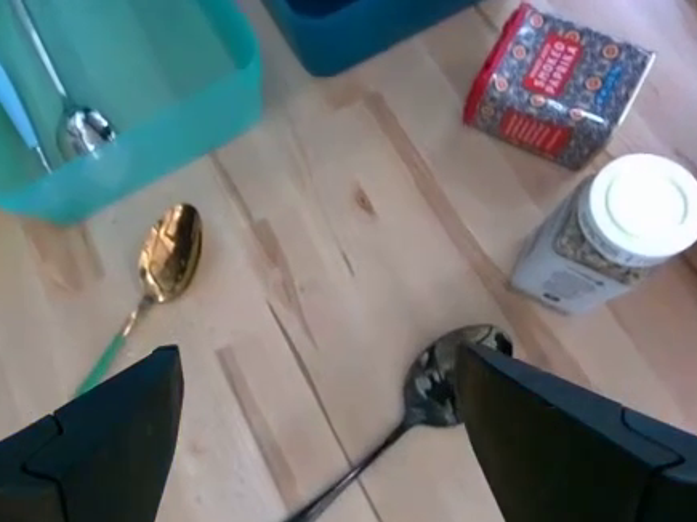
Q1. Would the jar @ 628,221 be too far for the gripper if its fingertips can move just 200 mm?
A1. Nope.

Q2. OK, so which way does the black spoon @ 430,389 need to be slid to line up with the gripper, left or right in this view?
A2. Left.

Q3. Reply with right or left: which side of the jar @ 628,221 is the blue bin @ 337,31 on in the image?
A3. Left.

